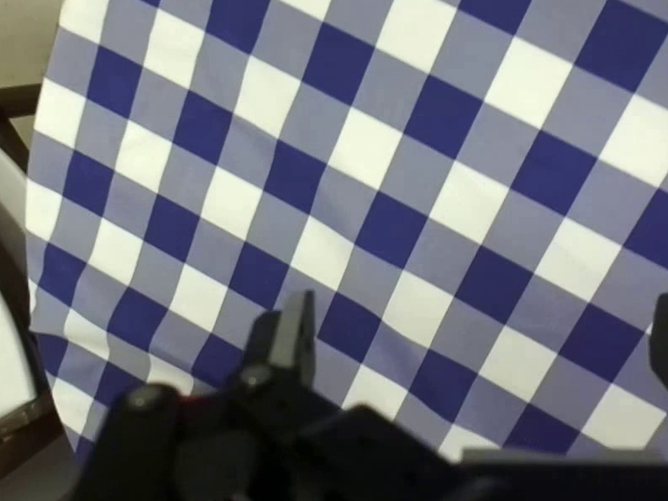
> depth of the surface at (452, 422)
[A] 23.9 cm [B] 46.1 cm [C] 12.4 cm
[B]
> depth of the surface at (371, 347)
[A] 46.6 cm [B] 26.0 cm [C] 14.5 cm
[A]
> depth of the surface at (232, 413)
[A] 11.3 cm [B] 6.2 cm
[A]
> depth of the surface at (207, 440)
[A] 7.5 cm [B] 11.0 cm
[B]
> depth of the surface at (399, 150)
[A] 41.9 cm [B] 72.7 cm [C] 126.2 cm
[A]
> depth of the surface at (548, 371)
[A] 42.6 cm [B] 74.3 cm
[A]
